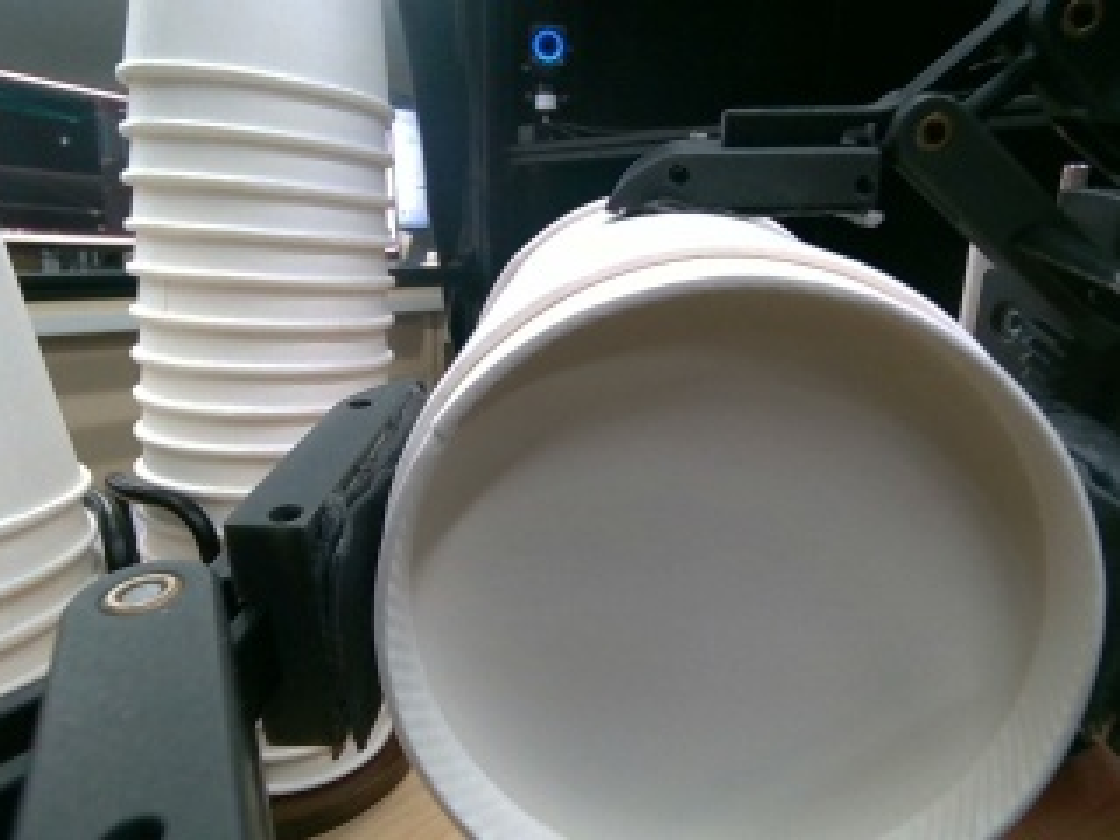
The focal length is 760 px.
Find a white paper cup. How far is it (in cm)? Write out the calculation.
Position in the image: (743, 558)
Edges: (390, 525), (1094, 530)
Apparent size = sqrt((1094 - 390)^2 + (530 - 525)^2) = 704 px
Physical size: about 6.6 cm
Depth = focal length * physical size / apparent size = 760 * 6.6 / 704 = 7.1 cm
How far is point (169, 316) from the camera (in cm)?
23.7
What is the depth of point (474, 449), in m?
0.074
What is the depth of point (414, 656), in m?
0.078
